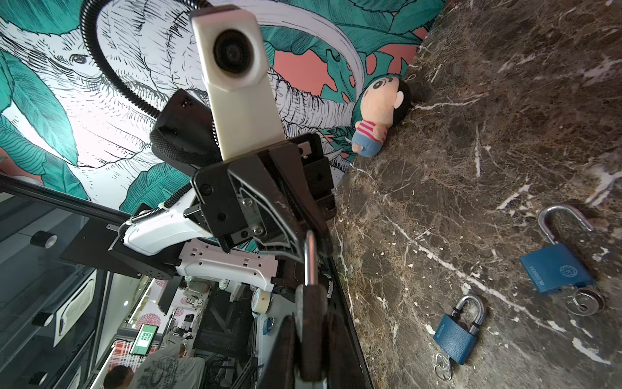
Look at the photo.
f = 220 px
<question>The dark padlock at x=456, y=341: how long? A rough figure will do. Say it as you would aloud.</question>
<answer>Seven centimetres</answer>
